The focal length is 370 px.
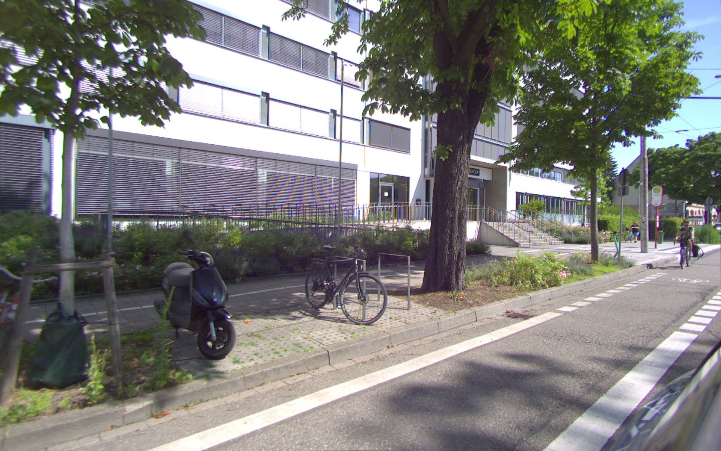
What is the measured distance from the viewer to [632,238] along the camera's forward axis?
2691cm

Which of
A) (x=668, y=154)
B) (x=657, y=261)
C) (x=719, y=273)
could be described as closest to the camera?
(x=719, y=273)

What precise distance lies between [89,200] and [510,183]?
97.0ft

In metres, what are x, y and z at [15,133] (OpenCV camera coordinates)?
(-10.06, -2.49, 11.01)

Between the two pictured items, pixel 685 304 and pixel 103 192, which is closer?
pixel 685 304

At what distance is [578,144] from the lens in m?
12.5

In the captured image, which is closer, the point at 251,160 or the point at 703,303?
the point at 703,303

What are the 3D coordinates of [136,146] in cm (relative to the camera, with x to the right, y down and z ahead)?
(-837, -275, 1422)

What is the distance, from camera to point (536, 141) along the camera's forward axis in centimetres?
1355

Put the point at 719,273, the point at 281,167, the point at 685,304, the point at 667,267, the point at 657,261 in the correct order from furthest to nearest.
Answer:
the point at 281,167, the point at 657,261, the point at 667,267, the point at 719,273, the point at 685,304

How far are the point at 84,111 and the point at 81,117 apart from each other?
14 centimetres

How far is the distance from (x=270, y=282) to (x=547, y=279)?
6.47m

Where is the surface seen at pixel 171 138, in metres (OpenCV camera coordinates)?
(-7.38, -3.20, 14.90)

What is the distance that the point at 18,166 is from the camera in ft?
36.6

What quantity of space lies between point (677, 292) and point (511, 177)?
24.8 m

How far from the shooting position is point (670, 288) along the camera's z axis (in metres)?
8.83

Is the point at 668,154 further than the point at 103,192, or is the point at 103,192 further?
the point at 668,154

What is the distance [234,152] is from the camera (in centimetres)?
1665

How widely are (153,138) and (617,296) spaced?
15652 millimetres

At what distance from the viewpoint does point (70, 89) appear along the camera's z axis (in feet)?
11.6

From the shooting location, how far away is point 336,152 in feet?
67.1

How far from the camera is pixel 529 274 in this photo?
30.0ft

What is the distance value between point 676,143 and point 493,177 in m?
22.4
